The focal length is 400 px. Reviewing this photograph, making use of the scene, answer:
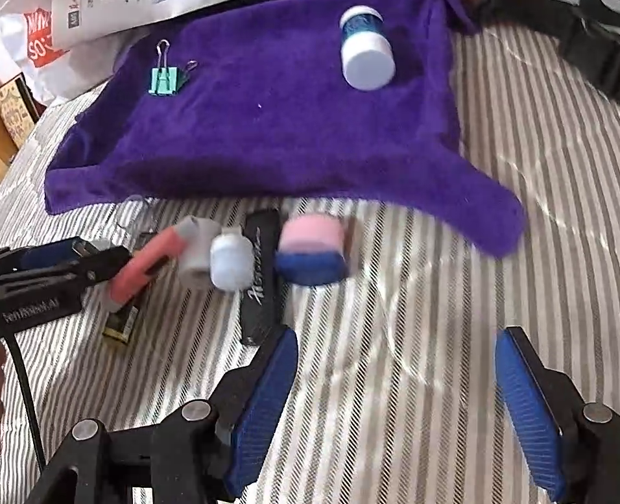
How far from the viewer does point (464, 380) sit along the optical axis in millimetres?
162

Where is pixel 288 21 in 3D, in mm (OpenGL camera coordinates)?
(-29, 215, -333)

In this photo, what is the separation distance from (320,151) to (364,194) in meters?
0.036

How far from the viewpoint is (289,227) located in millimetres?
214

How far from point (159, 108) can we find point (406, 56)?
9.12 inches

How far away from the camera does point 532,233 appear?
184 millimetres

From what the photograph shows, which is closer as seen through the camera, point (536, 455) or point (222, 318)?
point (536, 455)

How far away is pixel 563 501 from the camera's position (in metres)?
0.053

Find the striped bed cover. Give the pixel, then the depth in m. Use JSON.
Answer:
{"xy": [616, 276], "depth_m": 0.156}

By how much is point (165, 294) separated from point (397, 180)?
156mm

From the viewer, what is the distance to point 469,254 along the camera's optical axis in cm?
19.0

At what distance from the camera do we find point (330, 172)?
208 mm

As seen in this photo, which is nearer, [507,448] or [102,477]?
[102,477]

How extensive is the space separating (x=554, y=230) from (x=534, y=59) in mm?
164

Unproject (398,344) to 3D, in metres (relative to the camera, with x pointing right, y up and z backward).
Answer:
(0.040, -0.043, -0.180)

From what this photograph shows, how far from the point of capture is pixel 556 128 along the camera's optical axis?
21.1cm

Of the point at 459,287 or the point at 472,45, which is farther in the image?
the point at 472,45

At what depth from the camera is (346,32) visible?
0.872 ft
